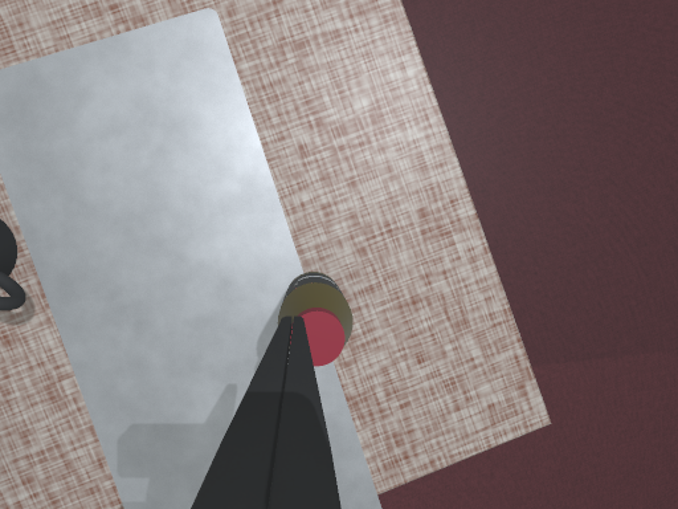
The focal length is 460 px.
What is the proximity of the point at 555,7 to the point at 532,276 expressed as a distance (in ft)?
2.186

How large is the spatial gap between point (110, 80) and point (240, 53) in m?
0.108

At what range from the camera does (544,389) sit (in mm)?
1183

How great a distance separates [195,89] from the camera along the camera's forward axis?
385 millimetres

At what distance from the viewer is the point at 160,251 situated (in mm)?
389

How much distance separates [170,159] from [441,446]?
0.343 metres

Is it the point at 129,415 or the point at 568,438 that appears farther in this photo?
the point at 568,438

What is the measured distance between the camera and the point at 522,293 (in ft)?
3.832

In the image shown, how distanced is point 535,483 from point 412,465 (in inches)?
38.63

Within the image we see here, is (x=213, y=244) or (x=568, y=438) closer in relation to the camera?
(x=213, y=244)

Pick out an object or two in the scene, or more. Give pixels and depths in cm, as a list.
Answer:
- bottle (319, 318): 24.9 cm

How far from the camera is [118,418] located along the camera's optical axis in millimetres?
393

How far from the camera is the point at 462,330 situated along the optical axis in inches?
16.16

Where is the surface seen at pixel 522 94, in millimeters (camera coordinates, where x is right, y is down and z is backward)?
(454, -395, -1146)

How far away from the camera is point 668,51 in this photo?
1166 mm

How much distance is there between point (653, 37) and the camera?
1.162m

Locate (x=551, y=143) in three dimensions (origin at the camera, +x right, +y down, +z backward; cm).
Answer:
(53.1, -27.6, -115.6)
